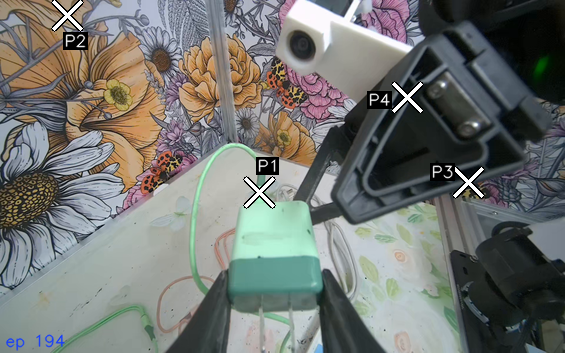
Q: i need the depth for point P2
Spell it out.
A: Three hundred fifty-nine millimetres
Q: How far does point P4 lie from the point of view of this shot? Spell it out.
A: Eighty-seven millimetres
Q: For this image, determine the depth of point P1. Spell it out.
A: One hundred thirty-one millimetres
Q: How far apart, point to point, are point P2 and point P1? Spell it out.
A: Five hundred thirteen millimetres
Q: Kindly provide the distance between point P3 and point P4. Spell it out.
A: Forty-three millimetres
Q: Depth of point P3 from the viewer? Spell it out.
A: Eighty-five millimetres
